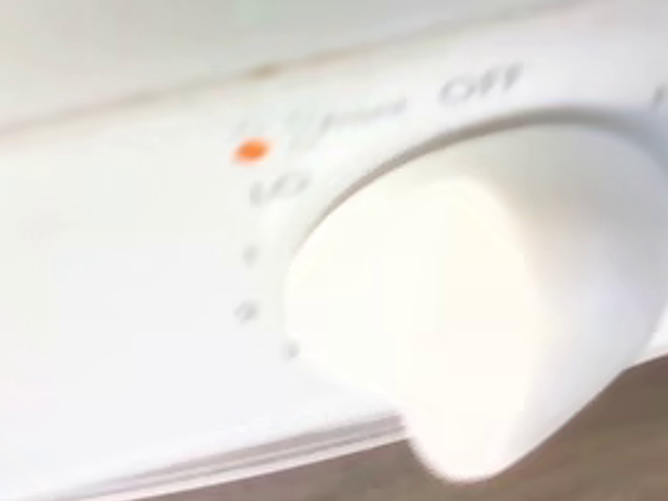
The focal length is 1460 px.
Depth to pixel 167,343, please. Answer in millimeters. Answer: 189 millimeters
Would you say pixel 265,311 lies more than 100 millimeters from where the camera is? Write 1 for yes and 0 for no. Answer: 1
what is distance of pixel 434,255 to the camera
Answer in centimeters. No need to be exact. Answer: 17 centimeters
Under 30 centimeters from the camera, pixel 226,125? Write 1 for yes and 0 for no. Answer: 1
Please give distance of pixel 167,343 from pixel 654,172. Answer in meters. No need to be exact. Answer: 0.06 meters
